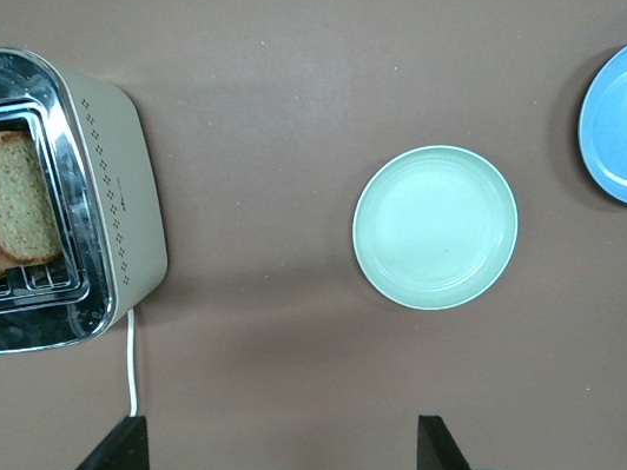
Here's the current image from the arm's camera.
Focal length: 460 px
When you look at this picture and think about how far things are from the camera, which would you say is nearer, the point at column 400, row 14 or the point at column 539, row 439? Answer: point at column 400, row 14
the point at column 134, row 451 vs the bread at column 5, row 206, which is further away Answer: bread at column 5, row 206
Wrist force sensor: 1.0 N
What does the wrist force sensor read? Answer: The wrist force sensor reads 1.0 N.
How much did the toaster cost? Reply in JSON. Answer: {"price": null, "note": "can't tell from the photo"}
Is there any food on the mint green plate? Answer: No, it's empty.
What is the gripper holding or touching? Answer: The gripper isn't holding anything.
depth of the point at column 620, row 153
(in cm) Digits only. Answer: 54.7
